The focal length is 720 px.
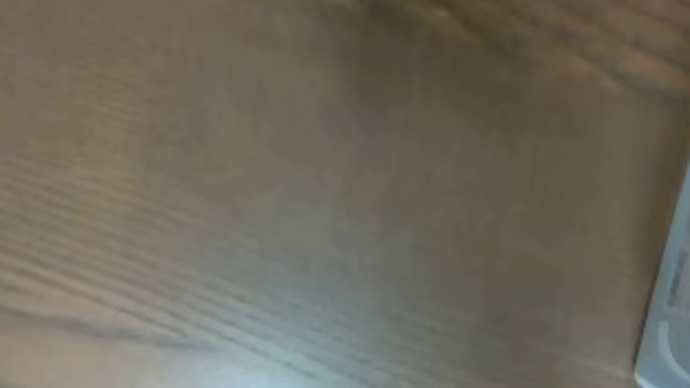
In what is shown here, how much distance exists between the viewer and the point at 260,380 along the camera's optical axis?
0.356 m

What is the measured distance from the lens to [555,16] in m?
0.359

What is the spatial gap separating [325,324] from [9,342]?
0.518 ft

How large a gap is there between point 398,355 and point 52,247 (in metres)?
0.180

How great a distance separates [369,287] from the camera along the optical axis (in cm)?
35.6

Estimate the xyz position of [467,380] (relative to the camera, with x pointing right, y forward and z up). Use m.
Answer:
(0.062, 0.354, -0.094)

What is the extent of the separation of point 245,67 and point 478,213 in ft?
0.441

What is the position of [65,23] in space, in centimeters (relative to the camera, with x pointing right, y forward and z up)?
(-13.5, 36.3, 8.2)

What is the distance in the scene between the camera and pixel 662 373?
32.2cm

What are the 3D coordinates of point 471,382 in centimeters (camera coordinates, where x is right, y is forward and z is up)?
(6.4, 35.4, -9.5)

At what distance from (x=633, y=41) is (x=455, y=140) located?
10.0cm

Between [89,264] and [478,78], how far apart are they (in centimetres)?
21.2

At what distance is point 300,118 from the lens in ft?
1.180

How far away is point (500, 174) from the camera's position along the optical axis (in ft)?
1.171

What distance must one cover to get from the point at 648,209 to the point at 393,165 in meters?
0.129

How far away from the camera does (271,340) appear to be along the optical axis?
35.6 cm

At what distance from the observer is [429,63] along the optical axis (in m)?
0.359

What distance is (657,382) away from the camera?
32.5 cm
